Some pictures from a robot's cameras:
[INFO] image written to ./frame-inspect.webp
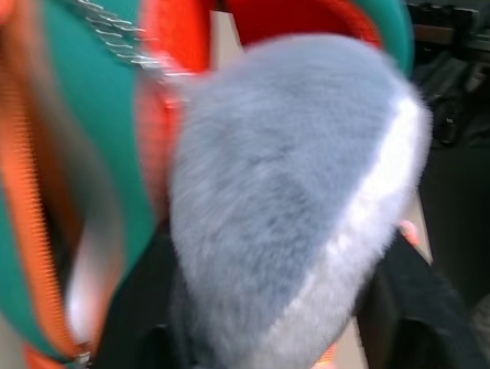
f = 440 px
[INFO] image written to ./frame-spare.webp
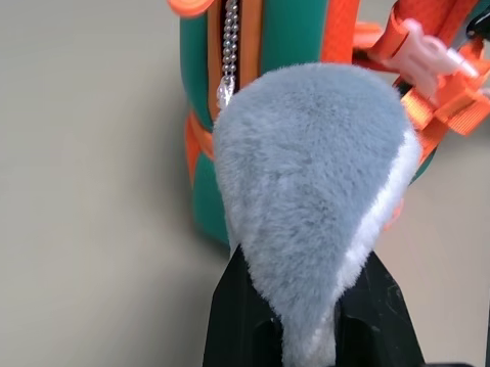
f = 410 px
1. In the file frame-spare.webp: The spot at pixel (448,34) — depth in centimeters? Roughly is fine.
21 centimetres.
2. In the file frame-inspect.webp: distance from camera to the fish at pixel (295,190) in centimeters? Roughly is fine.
9 centimetres.
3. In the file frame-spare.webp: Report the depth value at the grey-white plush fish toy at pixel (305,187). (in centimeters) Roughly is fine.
9 centimetres.
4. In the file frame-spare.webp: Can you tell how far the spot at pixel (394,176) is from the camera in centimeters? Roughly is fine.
9 centimetres.
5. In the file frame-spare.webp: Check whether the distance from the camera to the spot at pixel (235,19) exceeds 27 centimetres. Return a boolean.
False
